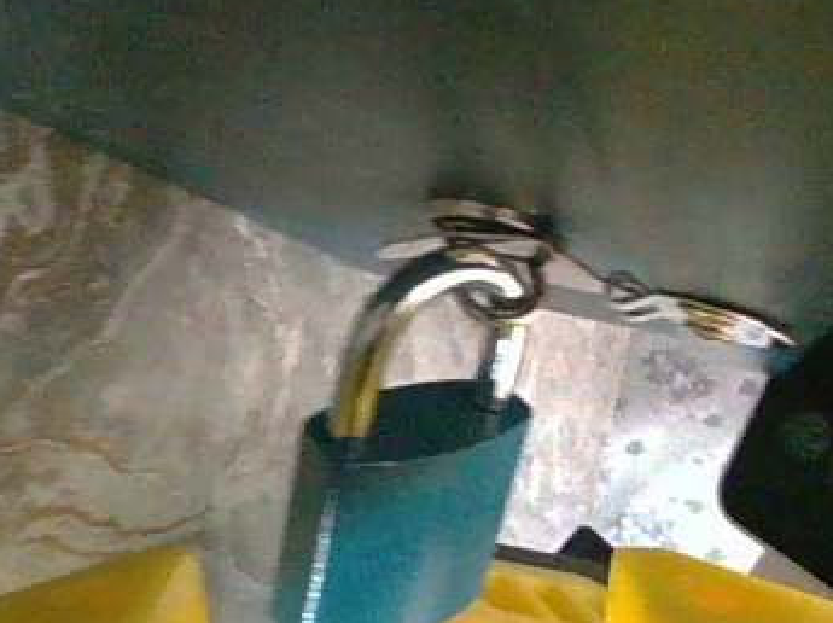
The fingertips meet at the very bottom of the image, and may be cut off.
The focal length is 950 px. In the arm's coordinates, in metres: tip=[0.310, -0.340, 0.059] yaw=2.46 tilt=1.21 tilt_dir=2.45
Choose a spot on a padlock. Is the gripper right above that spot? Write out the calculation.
Padlock: pixel (404, 479)
Going straight down, the gripper lands at: (58, 497)
Offset right in the image ≈ 0.005 m
Offset up in the image ≈ 0.011 m
Image right, in the arm's axes = (cos(yaw), sin(yaw)) = (cos(2.46), sin(2.46)) = (-0.777, 0.630)
Image up, in the arm's axes = (-sin(yaw), cos(yaw)) = (-0.630, -0.777)
Move = offset right × image right + offset up × image up = 0.005 × (-0.777, 0.630) + 0.011 × (-0.630, -0.777) = (-0.011, -0.005) m
Target = tip + move = (0.310, -0.340) + (-0.011, -0.005) = (0.299, -0.345) m
Length of the move = √((-0.011)² + (-0.005)²) = 0.012 m
Lined up (within 0.02 m)? 0.012 < 0.02, so yes
